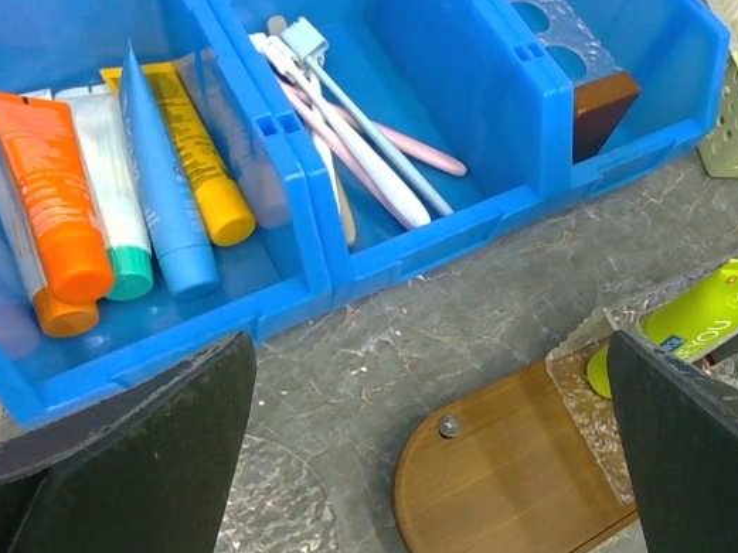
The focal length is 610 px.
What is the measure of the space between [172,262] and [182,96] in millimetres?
128

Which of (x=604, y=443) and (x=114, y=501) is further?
(x=604, y=443)

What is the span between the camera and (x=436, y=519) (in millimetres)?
307

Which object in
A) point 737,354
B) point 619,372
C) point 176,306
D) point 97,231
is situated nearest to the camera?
point 619,372

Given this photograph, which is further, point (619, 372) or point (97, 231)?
point (97, 231)

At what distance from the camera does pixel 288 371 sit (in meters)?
0.36

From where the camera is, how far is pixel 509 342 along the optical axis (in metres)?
0.38

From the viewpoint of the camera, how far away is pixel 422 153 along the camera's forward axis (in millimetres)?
424

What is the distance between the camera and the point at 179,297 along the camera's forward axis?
354 millimetres

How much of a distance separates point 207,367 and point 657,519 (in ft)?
0.30

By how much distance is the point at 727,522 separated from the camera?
0.08 metres

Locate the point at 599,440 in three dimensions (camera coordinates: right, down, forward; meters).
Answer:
(0.130, 0.093, 0.333)

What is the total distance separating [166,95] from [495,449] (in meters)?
0.30

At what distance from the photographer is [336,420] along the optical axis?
0.35m

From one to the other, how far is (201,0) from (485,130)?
18.3 centimetres

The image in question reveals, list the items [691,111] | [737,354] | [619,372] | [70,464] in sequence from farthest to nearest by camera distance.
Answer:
[691,111], [737,354], [619,372], [70,464]

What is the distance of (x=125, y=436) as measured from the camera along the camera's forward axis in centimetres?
9.1

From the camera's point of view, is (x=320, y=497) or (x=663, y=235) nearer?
(x=320, y=497)

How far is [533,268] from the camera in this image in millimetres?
409

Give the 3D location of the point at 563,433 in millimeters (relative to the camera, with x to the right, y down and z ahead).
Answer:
(109, 88, 334)

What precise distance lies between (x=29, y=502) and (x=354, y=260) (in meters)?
0.27

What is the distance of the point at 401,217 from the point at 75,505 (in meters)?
0.32

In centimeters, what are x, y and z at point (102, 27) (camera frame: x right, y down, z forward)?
(-16.1, -15.2, 39.0)
